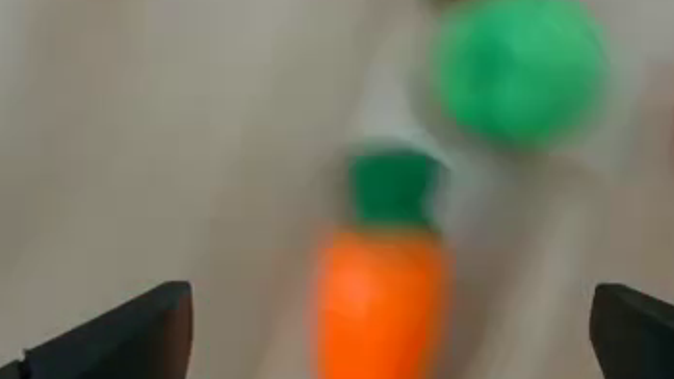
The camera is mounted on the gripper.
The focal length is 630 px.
Question: With 10 centimeters more along my pointing direction, would I still be short of the orange carrot @ [382, 279]?
Answer: no

Question: With 4.6 centimeters more along my pointing direction, would I still be short of the green ball @ [518, 39]?
Answer: yes

Question: How far across, left or right, is the green ball @ [518, 39] from the jaws (centimetres)? Digits only. Use signs: + is right.
Answer: 4

